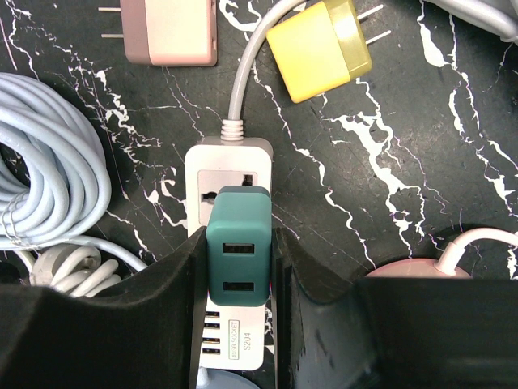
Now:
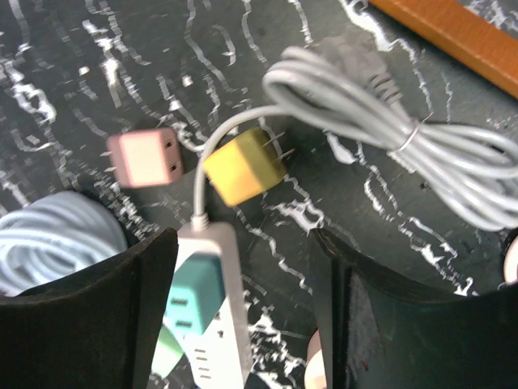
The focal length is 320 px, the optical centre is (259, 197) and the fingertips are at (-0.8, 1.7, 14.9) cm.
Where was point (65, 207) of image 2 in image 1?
[24, 88]
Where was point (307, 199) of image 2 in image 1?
[377, 111]
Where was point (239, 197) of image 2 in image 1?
[309, 90]
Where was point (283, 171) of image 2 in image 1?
[371, 61]
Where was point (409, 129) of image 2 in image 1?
out of view
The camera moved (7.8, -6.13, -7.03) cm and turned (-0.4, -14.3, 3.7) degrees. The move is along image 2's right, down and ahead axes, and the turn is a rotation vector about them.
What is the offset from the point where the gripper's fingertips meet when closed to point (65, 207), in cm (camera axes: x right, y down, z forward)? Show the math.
Same point in image 1: (24, 88)
Lens distortion: small
With the camera's turn undone = (24, 88) rotated by (0.4, 14.3, -3.7) degrees = (124, 111)
Shift in y = 111 - 207 = -96 px
Pixels from centre = 111 - 197 = -86 px
Depth = (focal length * move down - pixels from centre * move ahead) / shift = (320 * (-6.13) - (-86) * (-7.03)) / (-96) = (-1961.6 - 604.58) / (-96) = -2566.18 / (-96) = 26.7 cm
Right of the camera ≈ -16.4 cm
Down from the camera ≈ 0.9 cm
From the fingertips = (right, down, depth) - fingertips = (-16.4, 0.9, 26.7) - (-0.8, 1.7, 14.9) = (-15.6, -0.8, 11.8) cm
Is that point where the fingertips would close? no
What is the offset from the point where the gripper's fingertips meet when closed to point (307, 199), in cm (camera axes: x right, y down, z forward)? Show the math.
Same point in image 1: (377, 111)
Lens distortion: small
With the camera's turn undone = (377, 111) rotated by (0.4, 14.3, -3.7) degrees = (472, 85)
Shift in x = 472 - 307 = 165 px
Pixels from centre = 472 - 259 = 213 px
Depth = (focal length * move right - pixels from centre * move ahead) / shift = (320 * 7.8 - 213 * (-7.03)) / 165 = (2496 - (-1497.39)) / 165 = 3993.39 / 165 = 24.2 cm
Right of the camera = (x - centre x) * depth / focal length = (307 - 259) * 24.2 / 320 = 3.6 cm
Down from the camera = (y - centre y) * depth / focal length = (199 - 197) * 24.2 / 320 = 0.2 cm
From the fingertips = (right, down, depth) - fingertips = (3.6, 0.2, 24.2) - (-0.8, 1.7, 14.9) = (4.4, -1.5, 9.3) cm
Is that point where the fingertips would close? no
